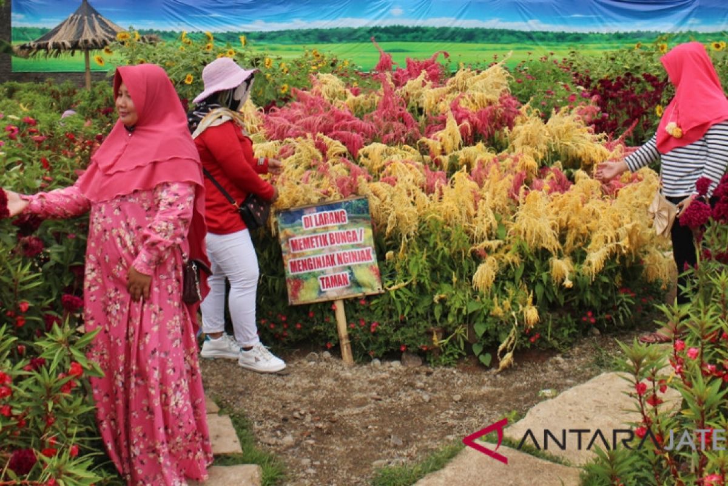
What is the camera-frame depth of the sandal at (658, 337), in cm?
504.5
